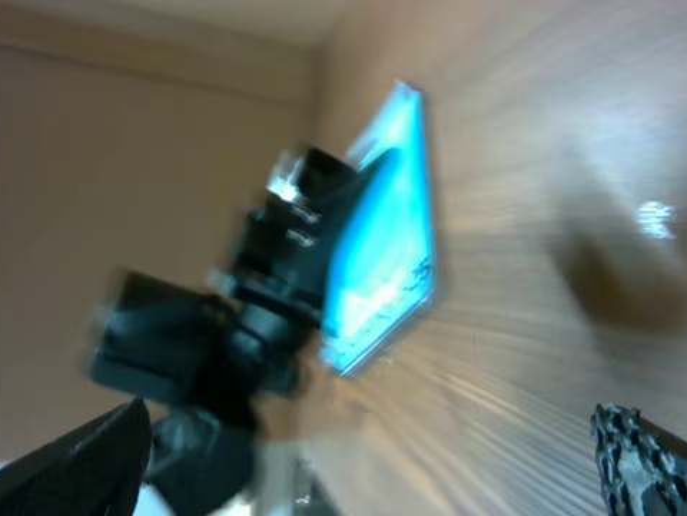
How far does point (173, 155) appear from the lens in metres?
0.834

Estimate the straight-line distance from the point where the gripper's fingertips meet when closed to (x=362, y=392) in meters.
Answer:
0.541

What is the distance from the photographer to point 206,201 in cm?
85.1

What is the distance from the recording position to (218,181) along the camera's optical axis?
33.77 inches

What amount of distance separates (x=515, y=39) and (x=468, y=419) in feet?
1.056

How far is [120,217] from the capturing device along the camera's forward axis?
80.7cm

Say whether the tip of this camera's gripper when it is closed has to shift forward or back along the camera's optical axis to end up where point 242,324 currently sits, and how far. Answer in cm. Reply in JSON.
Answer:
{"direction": "forward", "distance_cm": 18.7}

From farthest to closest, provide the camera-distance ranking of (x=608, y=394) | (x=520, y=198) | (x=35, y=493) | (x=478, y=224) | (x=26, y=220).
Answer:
(x=26, y=220) > (x=478, y=224) > (x=520, y=198) > (x=608, y=394) > (x=35, y=493)

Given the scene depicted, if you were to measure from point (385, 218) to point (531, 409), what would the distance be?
217 mm

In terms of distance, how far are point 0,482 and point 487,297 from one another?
1.186 feet

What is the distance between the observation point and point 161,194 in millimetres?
827

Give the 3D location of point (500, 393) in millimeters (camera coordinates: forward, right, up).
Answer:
(364, 126, -108)

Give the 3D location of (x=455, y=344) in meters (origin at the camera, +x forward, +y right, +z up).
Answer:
(0.425, 0.105, -0.080)

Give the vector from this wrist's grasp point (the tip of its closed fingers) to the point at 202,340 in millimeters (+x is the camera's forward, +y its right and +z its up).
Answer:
(197, -92, -16)

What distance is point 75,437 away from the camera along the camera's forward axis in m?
0.077

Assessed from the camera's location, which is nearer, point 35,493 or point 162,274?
point 35,493

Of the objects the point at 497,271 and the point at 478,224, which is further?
the point at 478,224

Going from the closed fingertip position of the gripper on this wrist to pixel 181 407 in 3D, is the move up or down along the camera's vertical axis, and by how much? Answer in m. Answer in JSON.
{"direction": "down", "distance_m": 0.058}

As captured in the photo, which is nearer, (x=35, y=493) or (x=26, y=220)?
(x=35, y=493)

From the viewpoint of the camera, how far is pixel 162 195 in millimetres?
828

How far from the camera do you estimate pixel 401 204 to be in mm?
192

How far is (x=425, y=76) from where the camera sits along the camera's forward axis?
50.0cm

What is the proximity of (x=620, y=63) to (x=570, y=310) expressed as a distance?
0.159m

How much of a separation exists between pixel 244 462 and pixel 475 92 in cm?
35.3

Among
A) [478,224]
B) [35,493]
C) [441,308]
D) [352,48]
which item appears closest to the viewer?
[35,493]

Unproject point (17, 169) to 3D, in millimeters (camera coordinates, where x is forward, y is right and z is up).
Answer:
(759, -510, 139)

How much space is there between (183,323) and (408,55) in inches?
16.26
